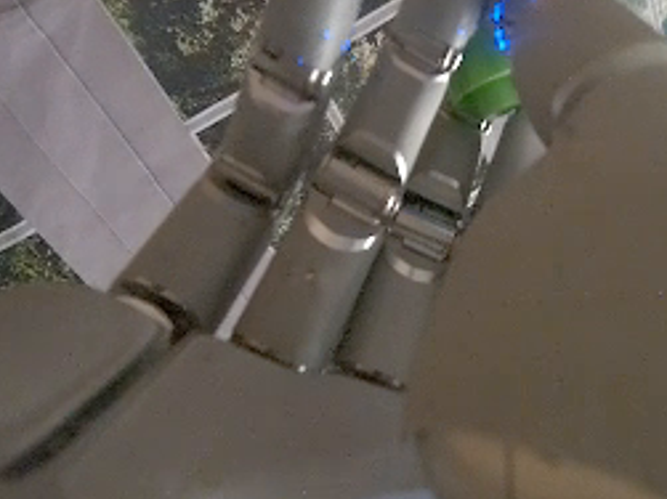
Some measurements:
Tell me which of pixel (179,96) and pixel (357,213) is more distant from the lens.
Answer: I think pixel (179,96).
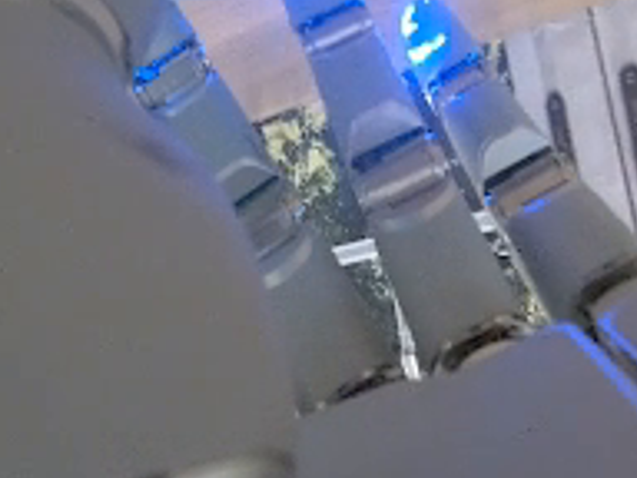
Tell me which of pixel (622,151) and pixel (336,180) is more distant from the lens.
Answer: I think pixel (336,180).
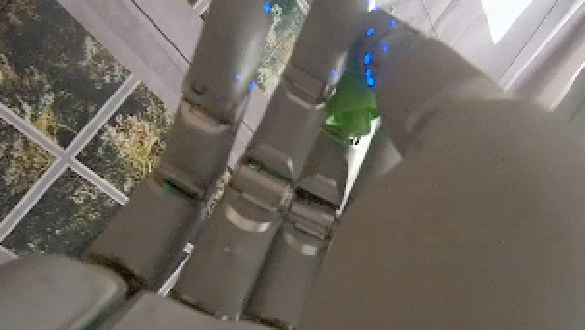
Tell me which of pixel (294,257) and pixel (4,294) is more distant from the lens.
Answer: I think pixel (294,257).
